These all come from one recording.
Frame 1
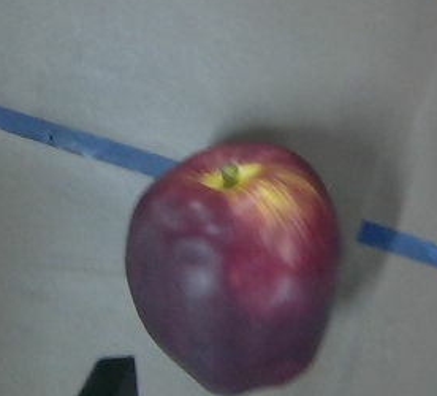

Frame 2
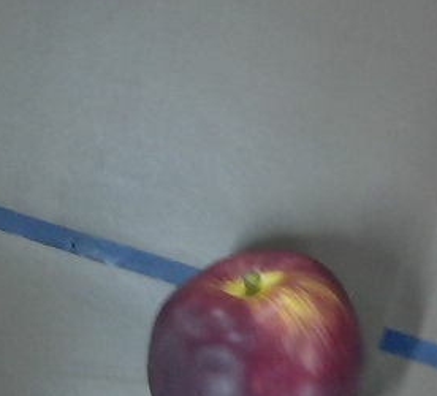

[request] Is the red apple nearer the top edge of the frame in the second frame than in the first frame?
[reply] no
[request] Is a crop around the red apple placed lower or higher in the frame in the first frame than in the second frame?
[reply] higher
